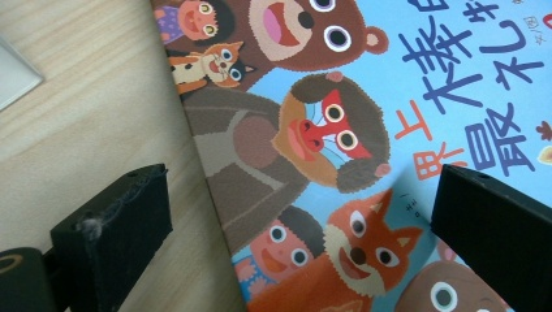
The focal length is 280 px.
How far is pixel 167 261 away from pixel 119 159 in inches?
1.60

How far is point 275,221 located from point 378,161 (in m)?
0.04

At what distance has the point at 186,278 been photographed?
0.10 metres

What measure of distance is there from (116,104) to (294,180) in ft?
0.24

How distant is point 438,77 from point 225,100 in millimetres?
90

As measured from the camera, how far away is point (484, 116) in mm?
118

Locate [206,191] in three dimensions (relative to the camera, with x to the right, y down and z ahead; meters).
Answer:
(-0.026, 0.014, 0.107)

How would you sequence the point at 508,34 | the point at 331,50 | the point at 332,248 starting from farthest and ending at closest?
the point at 508,34 → the point at 331,50 → the point at 332,248

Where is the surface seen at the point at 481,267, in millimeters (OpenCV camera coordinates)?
(51, 28, 69)

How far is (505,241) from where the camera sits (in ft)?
0.21

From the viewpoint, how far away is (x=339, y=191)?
8.8 centimetres

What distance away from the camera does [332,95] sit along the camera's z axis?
0.10 meters

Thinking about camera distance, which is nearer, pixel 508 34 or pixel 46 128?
pixel 46 128

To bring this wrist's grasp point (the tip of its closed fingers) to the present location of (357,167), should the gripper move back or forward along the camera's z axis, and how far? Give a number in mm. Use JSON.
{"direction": "back", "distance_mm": 21}

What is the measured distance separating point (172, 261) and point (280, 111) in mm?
64

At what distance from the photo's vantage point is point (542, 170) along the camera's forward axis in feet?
0.34

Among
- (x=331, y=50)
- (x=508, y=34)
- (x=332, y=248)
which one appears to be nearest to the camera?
(x=332, y=248)

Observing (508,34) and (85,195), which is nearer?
(85,195)

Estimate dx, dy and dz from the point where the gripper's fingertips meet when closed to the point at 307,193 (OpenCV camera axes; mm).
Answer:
(-1, 5, -26)

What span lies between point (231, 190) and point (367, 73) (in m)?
0.06

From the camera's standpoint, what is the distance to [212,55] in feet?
0.34

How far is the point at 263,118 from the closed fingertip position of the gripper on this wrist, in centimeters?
3.2

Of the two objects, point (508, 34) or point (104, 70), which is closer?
point (104, 70)

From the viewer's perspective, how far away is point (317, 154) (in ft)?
0.30

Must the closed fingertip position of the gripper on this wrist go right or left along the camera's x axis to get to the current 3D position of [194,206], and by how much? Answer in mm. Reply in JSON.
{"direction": "left", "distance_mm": 40}

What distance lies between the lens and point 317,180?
3.47 inches

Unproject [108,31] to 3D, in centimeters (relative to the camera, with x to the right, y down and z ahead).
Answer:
(-6.7, -5.0, 11.3)
